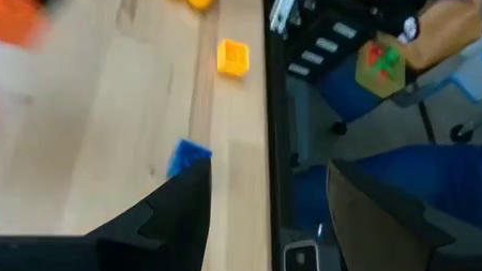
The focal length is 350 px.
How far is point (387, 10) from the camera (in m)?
0.615
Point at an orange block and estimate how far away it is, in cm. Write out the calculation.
Pixel: (231, 50)
Edge pixels: (233, 41), (233, 75)
Size in the image = 75 − 41 = 34 px
Real size ≈ 4.0 cm
Depth = focal length × real size / size in the image = 350 × 4.0 / 34 = 41.2 cm
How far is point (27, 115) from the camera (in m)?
0.285
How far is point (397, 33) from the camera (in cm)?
64.5
